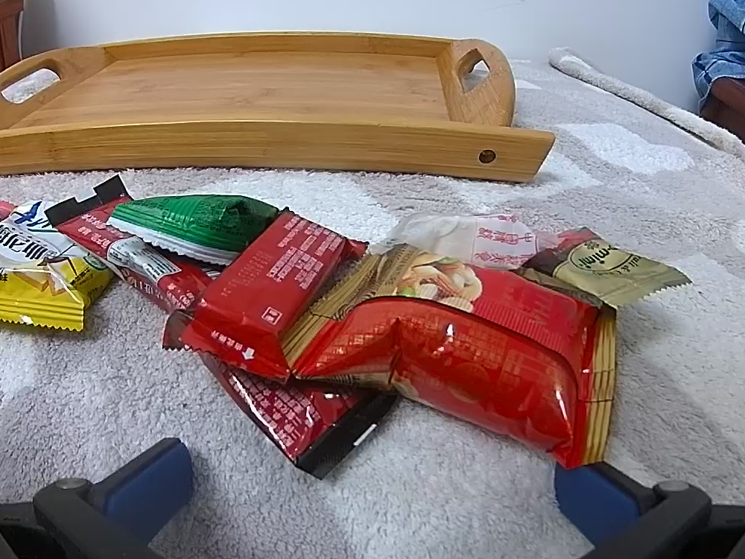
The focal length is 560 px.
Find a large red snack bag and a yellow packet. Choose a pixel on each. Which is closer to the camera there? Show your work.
Large red snack bag: at (504, 352), depth: about 14.1 cm
Yellow packet: at (20, 272), depth: about 16.9 cm
Depths: 14.1 < 16.9
Closer to the camera: large red snack bag
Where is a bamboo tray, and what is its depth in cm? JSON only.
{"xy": [322, 117], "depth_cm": 24.8}
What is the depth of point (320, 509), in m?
0.141
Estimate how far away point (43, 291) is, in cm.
16.9
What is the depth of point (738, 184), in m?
0.313
